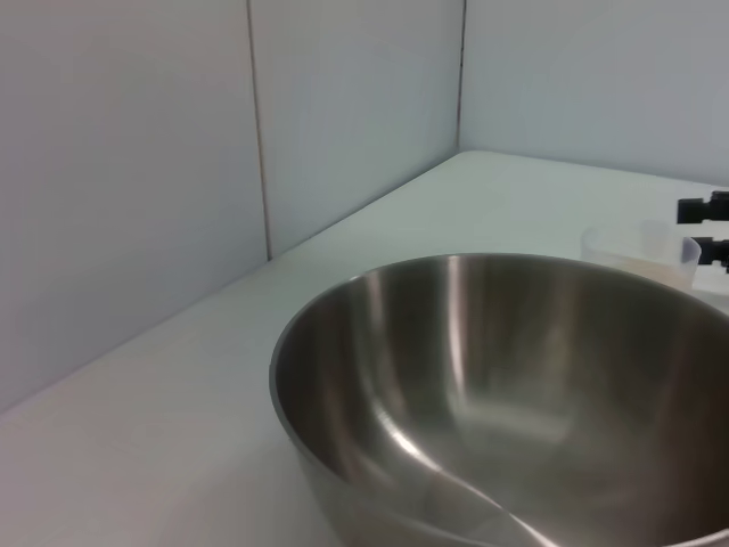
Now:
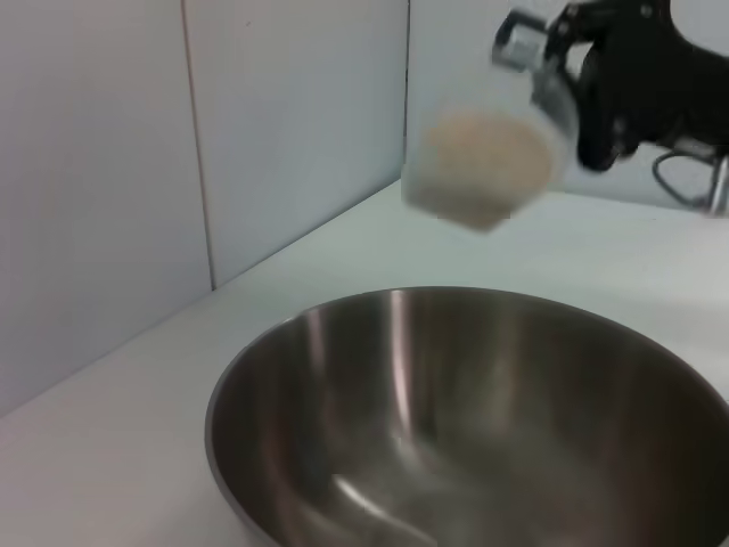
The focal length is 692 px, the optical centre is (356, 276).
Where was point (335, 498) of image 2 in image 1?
[392, 451]
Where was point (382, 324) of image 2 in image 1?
[439, 288]
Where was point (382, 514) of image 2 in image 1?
[436, 469]
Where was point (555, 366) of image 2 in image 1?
[612, 333]
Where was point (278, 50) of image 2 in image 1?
[339, 24]
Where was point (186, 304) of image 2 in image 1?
[245, 271]
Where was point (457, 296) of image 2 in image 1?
[514, 263]
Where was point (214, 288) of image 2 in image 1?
[270, 259]
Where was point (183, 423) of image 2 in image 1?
[245, 379]
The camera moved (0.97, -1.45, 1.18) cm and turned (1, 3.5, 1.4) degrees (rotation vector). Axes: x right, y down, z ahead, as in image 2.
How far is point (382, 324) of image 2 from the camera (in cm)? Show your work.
In image 1: (439, 288)
Lens distortion: small
With the camera's turn undone = (439, 288) rotated by (-1, -3.5, -1.4) degrees = (397, 298)
Shift in y = 298 - 324 = -26 px
Pixels from centre = 298 - 276 = 22 px
Depth = (focal length · move down - pixels from centre · move ahead) / shift = (692 · (-1.45) - 22 · 1.18) / (-26) = (-1003.4 - 25.96) / (-26) = -1029.36 / (-26) = 39.6 cm
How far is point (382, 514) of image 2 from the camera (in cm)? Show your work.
In image 1: (436, 469)
Lens distortion: small
With the camera's turn undone = (436, 469) rotated by (-1, -3.5, -1.4) degrees = (399, 480)
Shift in y = 480 - 514 = -34 px
Pixels from centre = 480 - 276 = 204 px
Depth = (focal length · move down - pixels from centre · move ahead) / shift = (692 · (-1.45) - 204 · 1.18) / (-34) = (-1003.4 - 240.72) / (-34) = -1244.12 / (-34) = 36.6 cm
